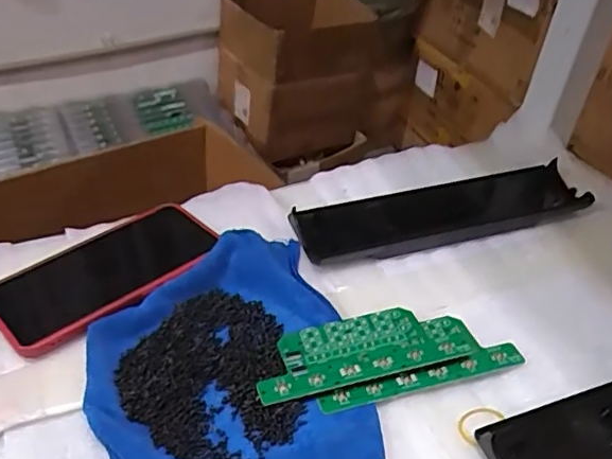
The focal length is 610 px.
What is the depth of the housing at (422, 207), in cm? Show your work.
Edges: (301, 248), (589, 192)
Real size ≈ 24.2 cm
Apparent size = √((589 − 301)² + (248 − 192)²) = 293 px
Depth = focal length × real size ÷ apparent size = 610 × 24.2 ÷ 293 = 50.4 cm
